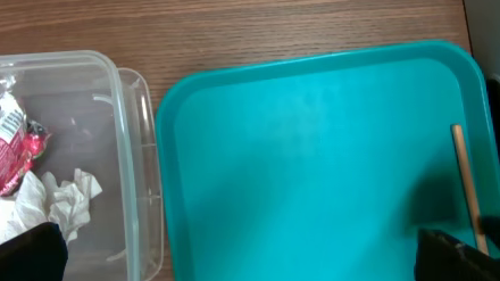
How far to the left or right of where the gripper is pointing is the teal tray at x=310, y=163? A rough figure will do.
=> Right 6cm.
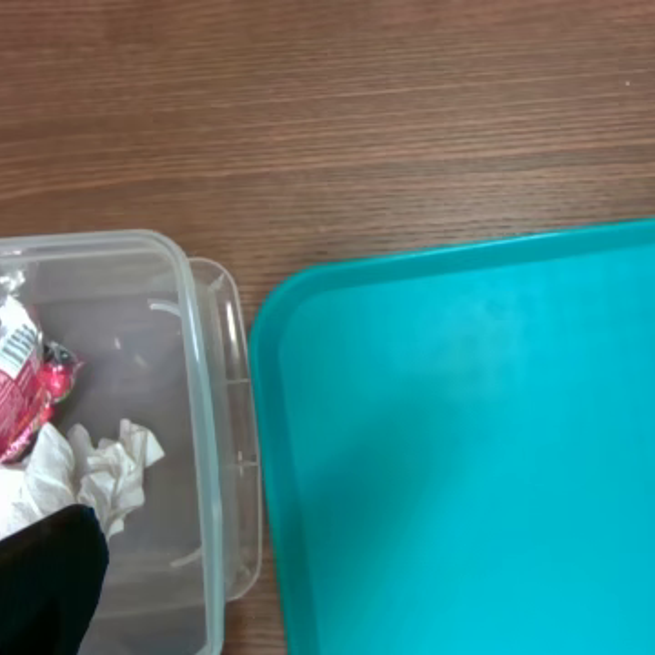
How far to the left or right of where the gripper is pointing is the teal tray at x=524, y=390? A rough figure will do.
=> Right 8cm.
